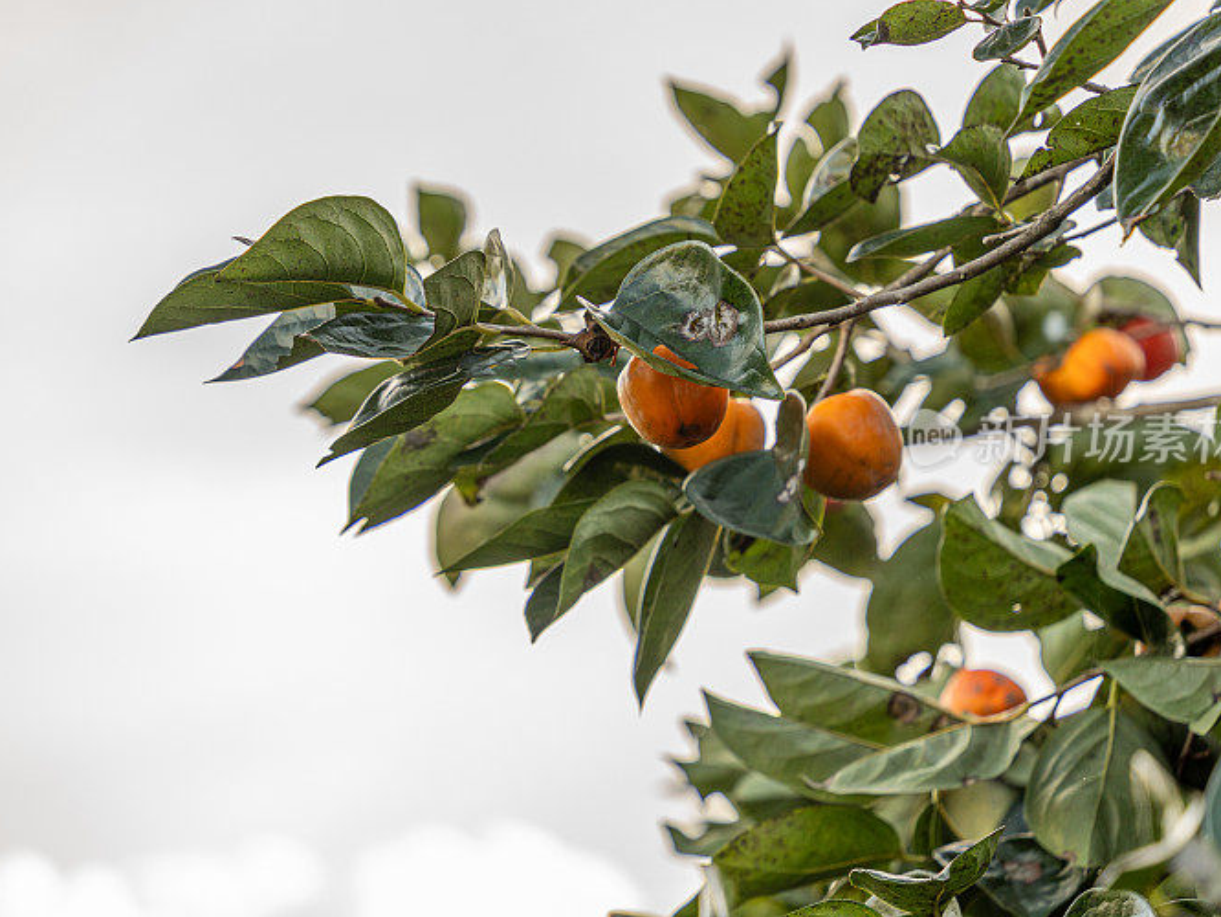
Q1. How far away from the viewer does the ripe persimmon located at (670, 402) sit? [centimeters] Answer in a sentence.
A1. From where the picture was taken, the ripe persimmon located at (670, 402) is about 96.0 cm away.

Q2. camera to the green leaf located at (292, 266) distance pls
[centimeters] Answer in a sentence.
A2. In camera coordinates, the green leaf located at (292, 266) has a depth of 85.5 cm.

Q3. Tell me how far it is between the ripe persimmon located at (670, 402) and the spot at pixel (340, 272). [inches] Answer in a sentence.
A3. A string stretched from the ripe persimmon located at (670, 402) to the spot at pixel (340, 272) would measure 7.3 in.

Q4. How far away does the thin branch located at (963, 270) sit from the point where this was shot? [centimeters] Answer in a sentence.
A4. The estimated depth of the thin branch located at (963, 270) from the camera is 93.2 cm.

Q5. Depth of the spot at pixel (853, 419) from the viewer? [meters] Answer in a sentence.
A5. From the lens, the spot at pixel (853, 419) is about 1.065 m away.

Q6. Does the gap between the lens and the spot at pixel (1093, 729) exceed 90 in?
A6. No

